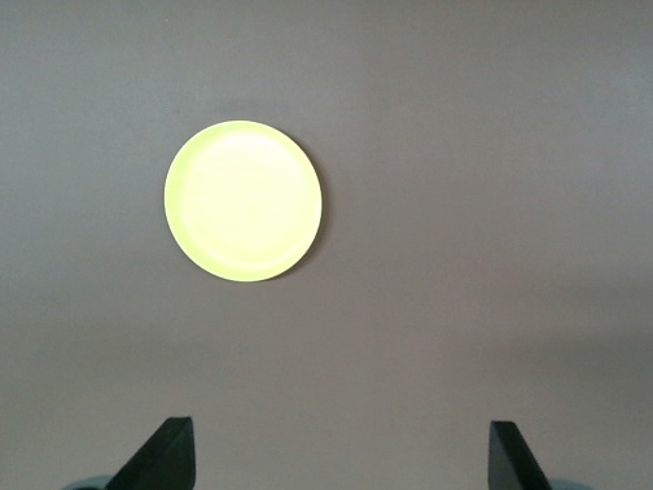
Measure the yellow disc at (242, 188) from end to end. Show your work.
Real span ≈ 18.5 cm
Opposite edges: (242, 121), (242, 280)
Span in the image = 280 − 121 = 159 px
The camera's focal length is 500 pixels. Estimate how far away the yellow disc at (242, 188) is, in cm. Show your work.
Depth = focal length × real span / span in the image = 500 × 18.5 / 159 = 58.2 cm
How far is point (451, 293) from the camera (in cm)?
59.0
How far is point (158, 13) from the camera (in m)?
0.569
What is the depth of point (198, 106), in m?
0.580
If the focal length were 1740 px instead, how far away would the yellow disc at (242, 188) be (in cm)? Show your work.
Depth = focal length × real span / span in the image = 1740 × 18.5 / 159 = 202.5 cm
